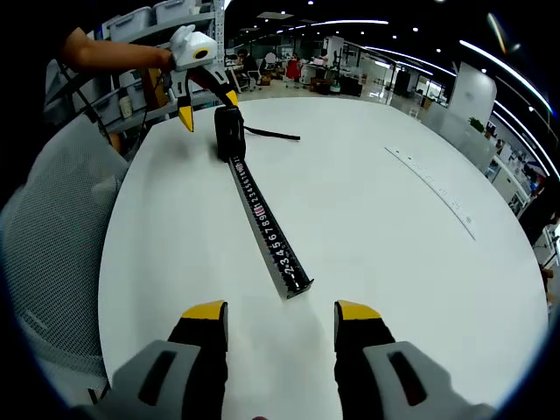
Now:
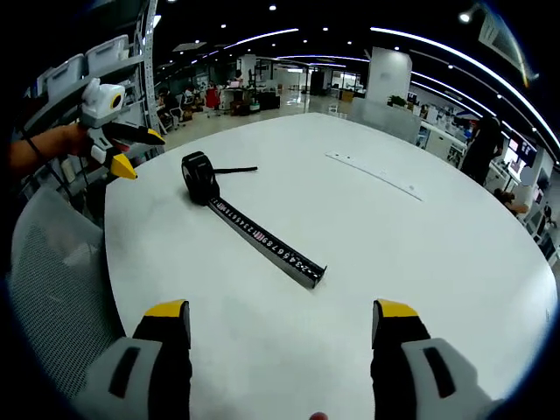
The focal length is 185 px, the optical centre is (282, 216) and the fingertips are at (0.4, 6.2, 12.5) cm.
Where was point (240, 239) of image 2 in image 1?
[241, 207]
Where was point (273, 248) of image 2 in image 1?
[266, 231]
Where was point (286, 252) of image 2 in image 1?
[278, 240]
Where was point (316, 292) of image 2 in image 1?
[289, 304]
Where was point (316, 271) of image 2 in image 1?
[299, 280]
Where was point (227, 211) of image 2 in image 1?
[242, 173]
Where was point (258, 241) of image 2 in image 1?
[255, 217]
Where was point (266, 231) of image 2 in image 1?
[268, 208]
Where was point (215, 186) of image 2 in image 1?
[242, 145]
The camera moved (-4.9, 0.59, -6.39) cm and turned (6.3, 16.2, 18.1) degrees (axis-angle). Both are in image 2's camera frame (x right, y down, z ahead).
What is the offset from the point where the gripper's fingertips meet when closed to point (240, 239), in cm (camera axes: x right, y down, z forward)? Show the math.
In image 1: (241, 207)
Lens distortion: small
Corrected for the turn = (241, 207) rotated by (-6.3, -16.2, -18.1) degrees = (184, 251)
Disparity in x = 184 − 240 = -56 px
Pixels from centre = 184 − 282 = -98 px
Depth = (focal length × move right − pixels from centre × move ahead) ÷ disparity = (185 × (-4.9) − (-98) × (-6.39)) ÷ (-56) = (-906.5 − 626.22) ÷ (-56) = -1532.72 ÷ (-56) = 27.4 cm
Right of the camera ≈ -6.4 cm
Down from the camera ≈ 3.4 cm
Offset = (right, down, depth) − fingertips = (-6.4, 3.4, 27.4) − (0.4, 6.2, 12.5) = (-6.8, -2.8, 14.9) cm
Between the fingers? no
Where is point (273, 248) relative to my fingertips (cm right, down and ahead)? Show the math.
In image 1: (266, 231)
Lens distortion: small
Corrected for the turn = (266, 231) rotated by (-6.3, -16.2, -18.1) degrees = (220, 266)
Disparity in x = 220 − 273 = -53 px
Pixels from centre = 220 − 282 = -62 px
Depth = (focal length × move right − pixels from centre × move ahead) ÷ disparity = (185 × (-4.9) − (-62) × (-6.39)) ÷ (-53) = (-906.5 − 396.18) ÷ (-53) = -1302.68 ÷ (-53) = 24.6 cm
Right of the camera = (x − centre x) × depth ÷ focal length = (273 − 282) × 24.6 ÷ 185 = -1.2 cm
Down from the camera = (y − centre y) × depth ÷ focal length = (248 − 216) × 24.6 ÷ 185 = 4.3 cm
Offset = (right, down, depth) − fingertips = (-1.2, 4.3, 24.6) − (0.4, 6.2, 12.5) = (-1.6, -1.9, 12.1) cm
Between the fingers? no
